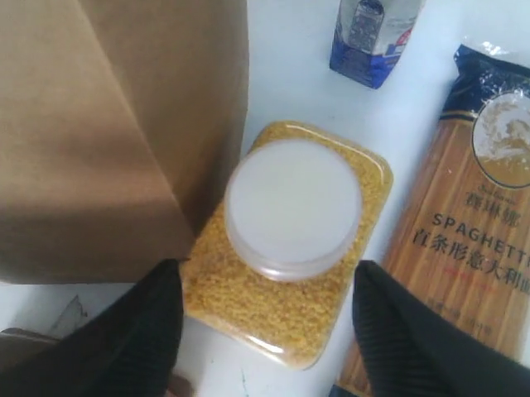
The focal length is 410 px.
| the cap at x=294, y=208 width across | 0.039 m |
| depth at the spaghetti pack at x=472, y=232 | 0.237 m |
